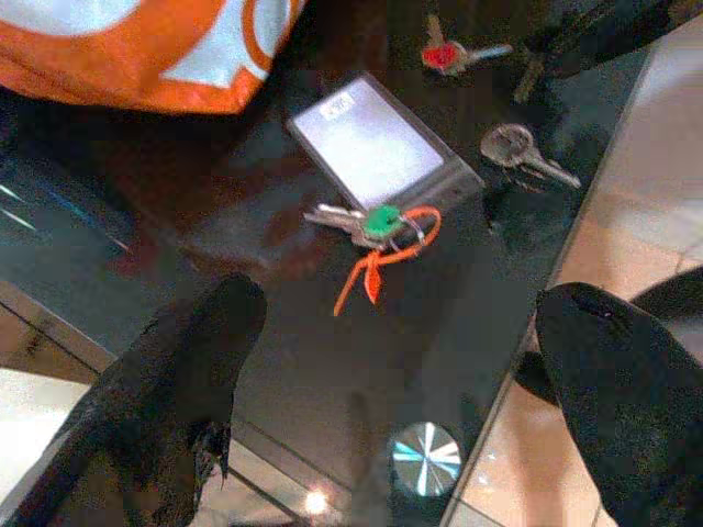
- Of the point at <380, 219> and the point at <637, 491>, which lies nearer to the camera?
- The point at <637, 491>
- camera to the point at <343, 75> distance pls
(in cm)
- Approximately 26.9 centimetres
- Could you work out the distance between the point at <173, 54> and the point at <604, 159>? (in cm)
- Approximately 22.6 centimetres
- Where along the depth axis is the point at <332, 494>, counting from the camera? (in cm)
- Approximately 19.5 centimetres
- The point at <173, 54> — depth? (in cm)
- Approximately 21.8 centimetres
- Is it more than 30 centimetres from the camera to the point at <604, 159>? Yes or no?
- No
